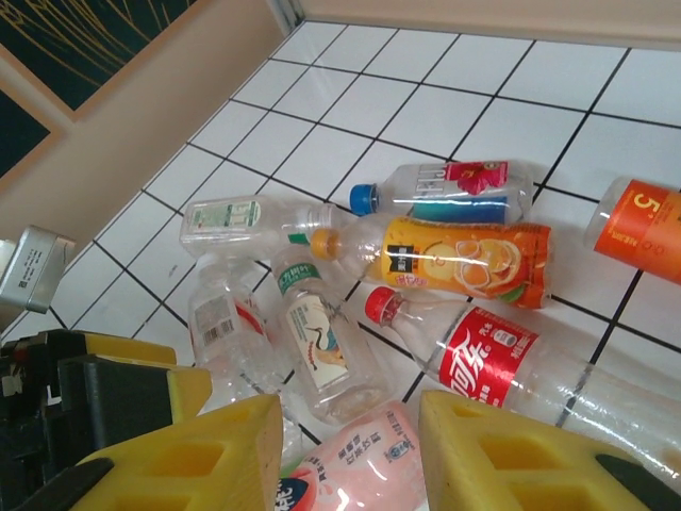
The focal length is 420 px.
[request] How far would the fingers have to move in a straight line to touch the pink bottle at pixel column 362, row 468? Tell me briefly.
[reply] 190 mm.
